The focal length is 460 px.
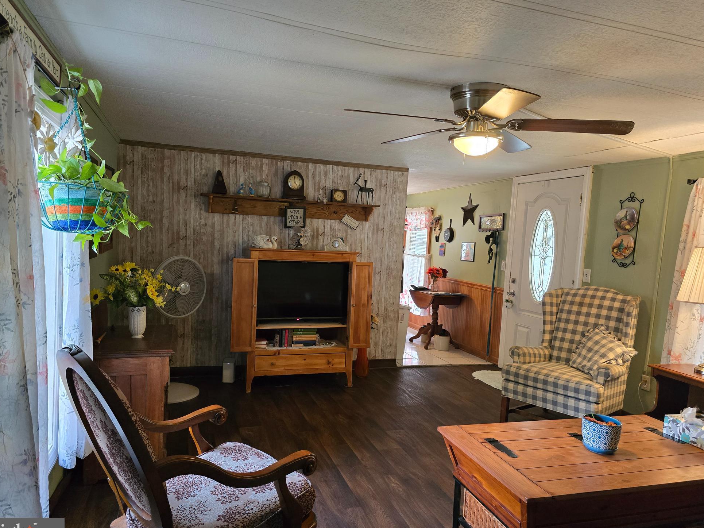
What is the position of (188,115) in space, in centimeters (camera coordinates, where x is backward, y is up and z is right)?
(-319, 103, -114)

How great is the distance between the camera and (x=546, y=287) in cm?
477

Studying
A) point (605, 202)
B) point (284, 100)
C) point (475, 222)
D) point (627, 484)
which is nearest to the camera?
point (627, 484)

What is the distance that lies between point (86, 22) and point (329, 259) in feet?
9.27

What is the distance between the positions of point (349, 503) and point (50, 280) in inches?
74.3

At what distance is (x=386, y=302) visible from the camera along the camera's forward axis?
511 cm

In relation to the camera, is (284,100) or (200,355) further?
(200,355)

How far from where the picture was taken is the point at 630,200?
3.94 meters

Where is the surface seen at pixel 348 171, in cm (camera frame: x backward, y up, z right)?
(-489, 98, -4)

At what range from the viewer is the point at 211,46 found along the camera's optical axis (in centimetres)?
200

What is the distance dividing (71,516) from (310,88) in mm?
2452

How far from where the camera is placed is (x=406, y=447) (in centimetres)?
314

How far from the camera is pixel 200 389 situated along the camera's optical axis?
4.08 meters

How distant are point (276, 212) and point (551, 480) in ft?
11.4

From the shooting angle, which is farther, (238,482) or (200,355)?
(200,355)

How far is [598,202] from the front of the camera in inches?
167

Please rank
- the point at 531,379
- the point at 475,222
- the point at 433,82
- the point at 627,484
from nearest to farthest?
the point at 627,484, the point at 433,82, the point at 531,379, the point at 475,222

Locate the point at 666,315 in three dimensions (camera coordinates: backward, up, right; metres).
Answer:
(-3.60, -0.40, 2.46)

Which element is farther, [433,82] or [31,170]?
[433,82]

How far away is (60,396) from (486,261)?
4.83 meters

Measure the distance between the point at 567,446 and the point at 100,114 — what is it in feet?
11.4

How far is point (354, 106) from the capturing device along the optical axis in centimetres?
278

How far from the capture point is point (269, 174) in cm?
461
